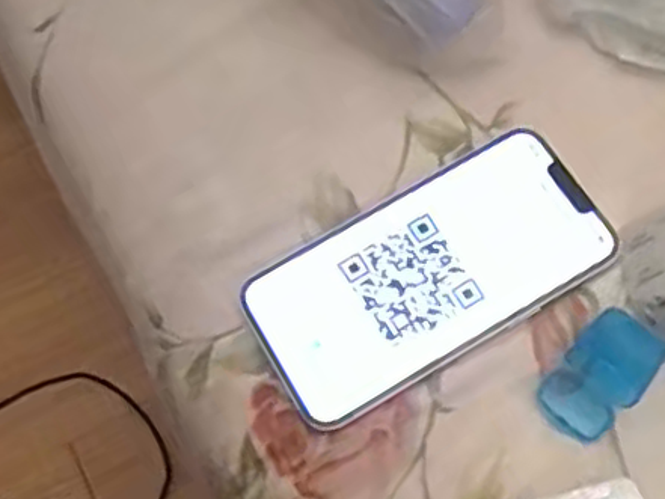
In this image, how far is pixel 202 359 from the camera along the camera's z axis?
36.2cm

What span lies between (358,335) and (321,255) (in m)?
0.036

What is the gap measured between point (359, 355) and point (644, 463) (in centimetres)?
11.3

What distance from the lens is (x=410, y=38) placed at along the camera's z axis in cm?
38.1

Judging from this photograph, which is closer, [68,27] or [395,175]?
[395,175]

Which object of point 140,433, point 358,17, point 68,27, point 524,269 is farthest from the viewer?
point 140,433

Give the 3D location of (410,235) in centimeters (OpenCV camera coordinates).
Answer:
(3.2, -0.6, 35.8)

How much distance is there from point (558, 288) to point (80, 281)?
676 millimetres

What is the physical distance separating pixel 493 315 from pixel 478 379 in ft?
0.085

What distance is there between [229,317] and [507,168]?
132 millimetres

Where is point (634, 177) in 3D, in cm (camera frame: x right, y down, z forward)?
(12.6, -3.0, 36.4)

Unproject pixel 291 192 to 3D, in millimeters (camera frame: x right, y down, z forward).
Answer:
(-17, -24, 370)

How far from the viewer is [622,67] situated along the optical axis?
38.4 centimetres

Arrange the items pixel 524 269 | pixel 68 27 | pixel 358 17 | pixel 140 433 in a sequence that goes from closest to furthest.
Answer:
pixel 524 269, pixel 358 17, pixel 68 27, pixel 140 433

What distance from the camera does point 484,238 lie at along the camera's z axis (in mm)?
356

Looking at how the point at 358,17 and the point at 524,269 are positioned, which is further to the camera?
the point at 358,17

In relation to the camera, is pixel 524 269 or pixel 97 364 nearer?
pixel 524 269

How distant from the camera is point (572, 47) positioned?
0.390 metres

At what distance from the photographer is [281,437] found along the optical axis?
0.344m

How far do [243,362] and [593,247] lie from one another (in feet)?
0.488

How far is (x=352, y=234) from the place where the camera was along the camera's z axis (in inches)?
14.10

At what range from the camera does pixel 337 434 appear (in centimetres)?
33.6

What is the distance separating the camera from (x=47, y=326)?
0.907 m
